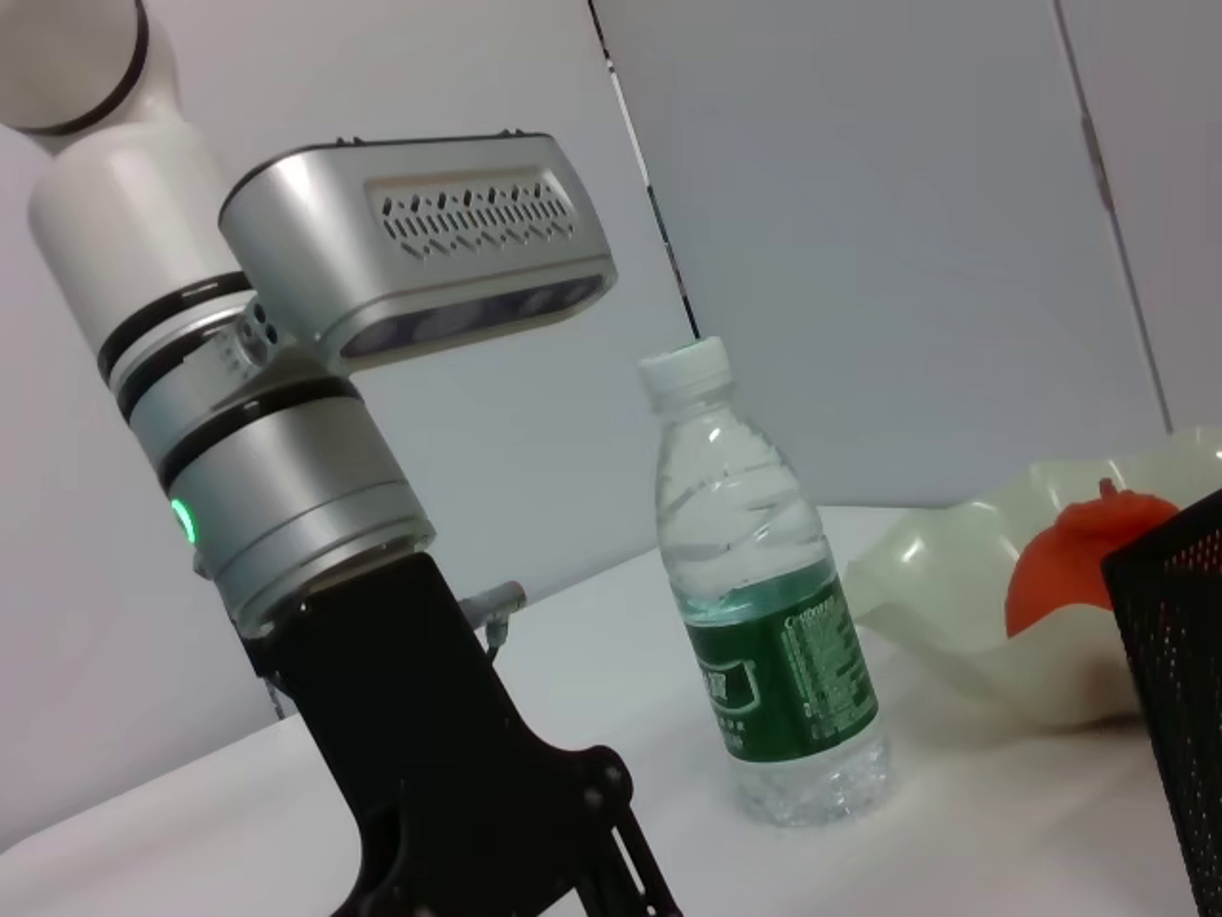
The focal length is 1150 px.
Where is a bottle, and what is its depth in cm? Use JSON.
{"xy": [749, 562], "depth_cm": 41.0}
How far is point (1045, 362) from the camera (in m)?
0.668
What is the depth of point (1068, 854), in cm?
36.6
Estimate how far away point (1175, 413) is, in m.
0.610
